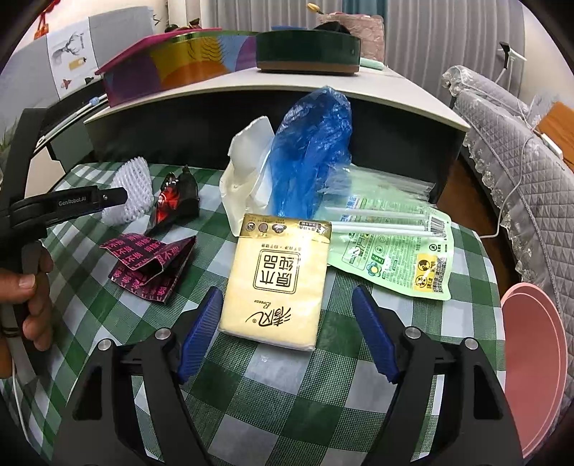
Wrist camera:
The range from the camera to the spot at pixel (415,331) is 0.070 m.
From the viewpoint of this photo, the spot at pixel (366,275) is 0.140 m away.
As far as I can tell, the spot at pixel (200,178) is 0.229 m from the camera.
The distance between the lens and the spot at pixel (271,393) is 0.099 m.
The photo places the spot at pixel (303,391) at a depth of 0.100 m.
